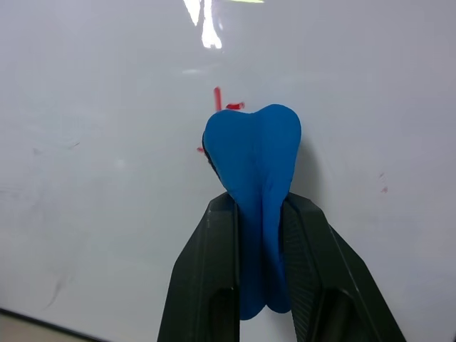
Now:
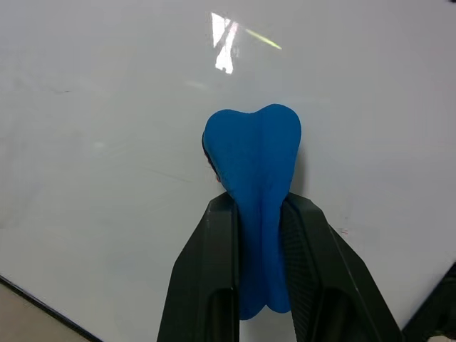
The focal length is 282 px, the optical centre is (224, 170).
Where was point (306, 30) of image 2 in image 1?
out of view
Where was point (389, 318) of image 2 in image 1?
on the gripper
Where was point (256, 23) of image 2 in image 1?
out of view
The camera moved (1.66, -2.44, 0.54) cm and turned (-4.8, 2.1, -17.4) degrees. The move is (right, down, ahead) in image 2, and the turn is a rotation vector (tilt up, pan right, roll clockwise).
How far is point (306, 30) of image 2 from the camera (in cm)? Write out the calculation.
In image 1: out of view, so can't triangulate
Depth by eye ≈ 11.8 cm
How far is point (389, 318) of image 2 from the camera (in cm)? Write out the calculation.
In image 1: it moves with the camera, so can't triangulate
Depth by eye ≈ 5.8 cm
